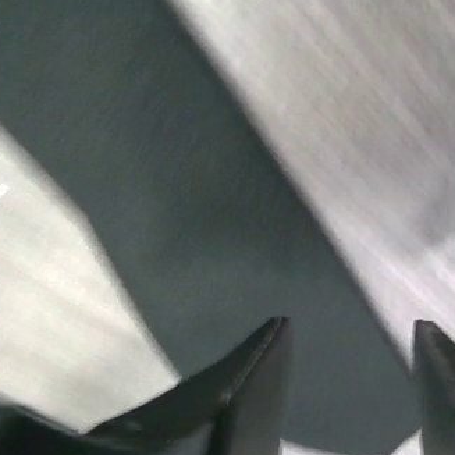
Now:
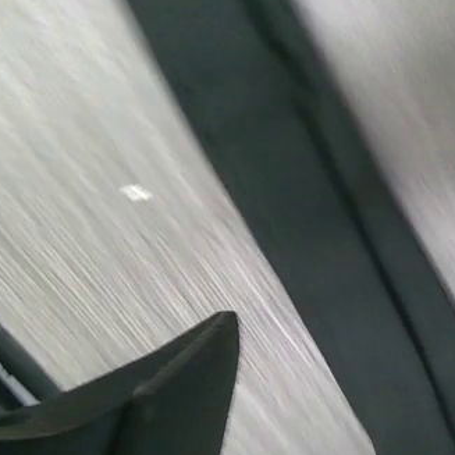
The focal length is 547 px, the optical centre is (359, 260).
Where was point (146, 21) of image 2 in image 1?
out of view
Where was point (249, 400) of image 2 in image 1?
hidden
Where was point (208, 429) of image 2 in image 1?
on the gripper
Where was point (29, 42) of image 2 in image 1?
out of view
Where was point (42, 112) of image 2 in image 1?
out of view
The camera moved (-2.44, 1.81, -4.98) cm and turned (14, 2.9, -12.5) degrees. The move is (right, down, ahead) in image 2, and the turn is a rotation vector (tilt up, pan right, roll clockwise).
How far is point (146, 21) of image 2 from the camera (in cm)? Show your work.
Match in image 1: out of view, so can't triangulate
Depth ≈ 17.3 cm
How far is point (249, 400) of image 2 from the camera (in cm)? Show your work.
Match in image 1: hidden, so can't triangulate
Depth ≈ 25.0 cm
